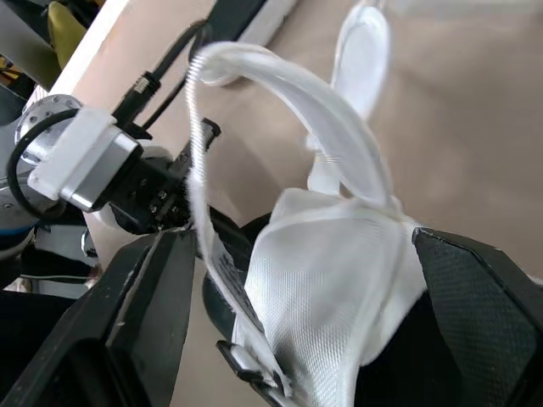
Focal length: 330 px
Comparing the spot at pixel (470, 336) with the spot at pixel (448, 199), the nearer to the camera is the spot at pixel (470, 336).
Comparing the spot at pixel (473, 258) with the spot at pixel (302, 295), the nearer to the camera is the spot at pixel (473, 258).
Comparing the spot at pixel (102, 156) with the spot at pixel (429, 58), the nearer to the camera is the spot at pixel (102, 156).
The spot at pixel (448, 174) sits 161 millimetres from the camera.
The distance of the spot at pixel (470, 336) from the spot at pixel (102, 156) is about 151 millimetres.
